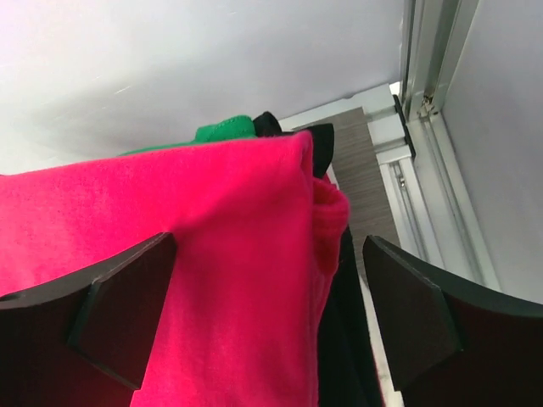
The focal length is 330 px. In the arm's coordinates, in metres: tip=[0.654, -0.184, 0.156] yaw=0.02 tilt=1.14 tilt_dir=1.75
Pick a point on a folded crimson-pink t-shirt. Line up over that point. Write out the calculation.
Folded crimson-pink t-shirt: pixel (229, 254)
Going straight down, the gripper lands at: (266, 243)
Gap right in the picture ≈ -0.010 m
Gap up in the picture ≈ -0.007 m
Picture right, in the arm's axes = (cos(yaw), sin(yaw)) = (cos(0.02), sin(0.02)) = (1.000, 0.020)
Picture up, in the arm's axes = (-sin(yaw), cos(yaw)) = (-0.020, 1.000)
Move = gap right × picture right + gap up × picture up = -0.010 × (1.000, 0.020) + (-0.007) × (-0.020, 1.000) = (-0.010, -0.007) m
Target = tip + move = (0.654, -0.184) + (-0.010, -0.007) = (0.644, -0.191) m
Length of the move = √((-0.010)² + (-0.007)²) = 0.012 m
Already lined up (within 0.02 m)? 0.012 < 0.02, so yes
